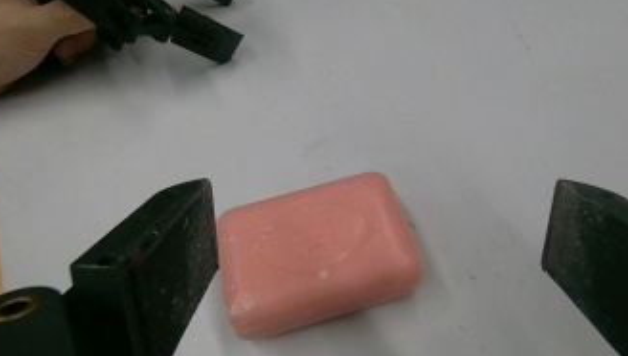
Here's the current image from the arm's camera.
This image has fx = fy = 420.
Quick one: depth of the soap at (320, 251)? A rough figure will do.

16 centimeters from the camera.

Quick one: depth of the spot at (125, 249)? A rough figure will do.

7 centimeters from the camera.

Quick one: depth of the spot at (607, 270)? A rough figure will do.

7 centimeters from the camera.

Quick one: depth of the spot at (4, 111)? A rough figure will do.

29 centimeters from the camera.

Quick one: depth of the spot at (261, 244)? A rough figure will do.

17 centimeters from the camera.

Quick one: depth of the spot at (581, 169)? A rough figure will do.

20 centimeters from the camera.

